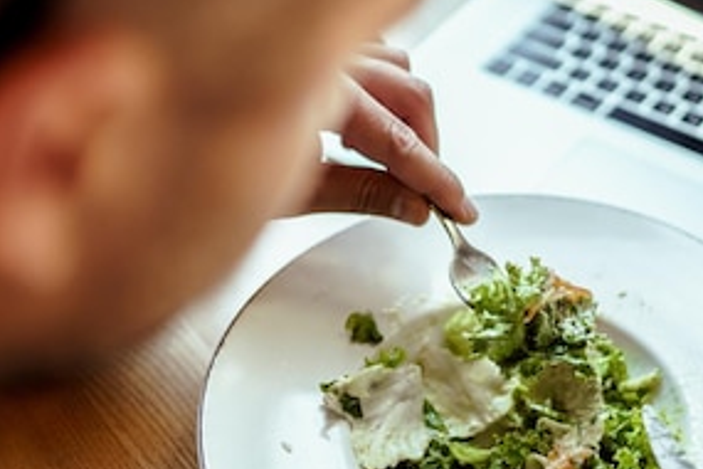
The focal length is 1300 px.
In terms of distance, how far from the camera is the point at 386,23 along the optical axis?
0.47 m

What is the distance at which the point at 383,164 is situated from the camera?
2.88ft

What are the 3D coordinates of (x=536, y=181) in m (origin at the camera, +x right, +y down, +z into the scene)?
(0.14, -0.04, 1.01)

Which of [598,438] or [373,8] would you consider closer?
[373,8]

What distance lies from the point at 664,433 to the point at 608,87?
1.40ft

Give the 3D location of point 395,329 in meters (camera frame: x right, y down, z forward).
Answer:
(0.03, 0.06, 0.85)

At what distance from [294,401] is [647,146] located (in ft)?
1.32

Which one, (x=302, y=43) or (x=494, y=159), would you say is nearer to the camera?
(x=302, y=43)

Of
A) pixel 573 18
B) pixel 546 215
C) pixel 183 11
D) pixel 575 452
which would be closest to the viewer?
pixel 183 11

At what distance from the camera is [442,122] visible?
1.06 m

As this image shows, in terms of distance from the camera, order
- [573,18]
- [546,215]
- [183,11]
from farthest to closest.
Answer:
[573,18]
[546,215]
[183,11]

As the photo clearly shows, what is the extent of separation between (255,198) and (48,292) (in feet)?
0.25

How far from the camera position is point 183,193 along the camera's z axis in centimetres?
43

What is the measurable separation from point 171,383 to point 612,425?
11.4 inches

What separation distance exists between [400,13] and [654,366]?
42 centimetres

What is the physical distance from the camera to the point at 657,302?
33.3 inches

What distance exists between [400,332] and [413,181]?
0.10m

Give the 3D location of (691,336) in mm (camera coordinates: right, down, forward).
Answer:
(218, 65, 821)

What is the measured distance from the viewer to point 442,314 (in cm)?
85

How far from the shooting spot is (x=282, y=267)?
0.87 m

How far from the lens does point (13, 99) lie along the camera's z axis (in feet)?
1.20

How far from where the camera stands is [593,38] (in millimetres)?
1151

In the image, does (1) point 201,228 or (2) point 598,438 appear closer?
(1) point 201,228
